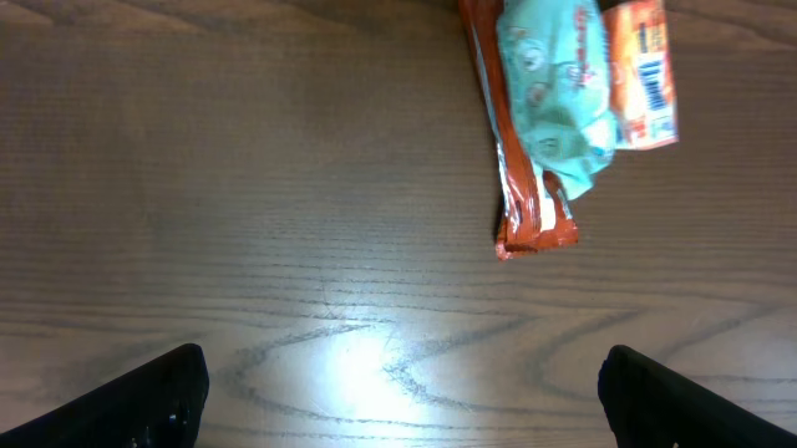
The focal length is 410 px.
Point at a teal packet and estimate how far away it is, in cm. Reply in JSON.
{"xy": [552, 32], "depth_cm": 19.8}
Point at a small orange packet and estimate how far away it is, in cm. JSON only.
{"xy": [538, 228], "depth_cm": 24.7}
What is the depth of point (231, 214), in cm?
24.4
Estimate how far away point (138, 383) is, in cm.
7.3
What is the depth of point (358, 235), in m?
0.256
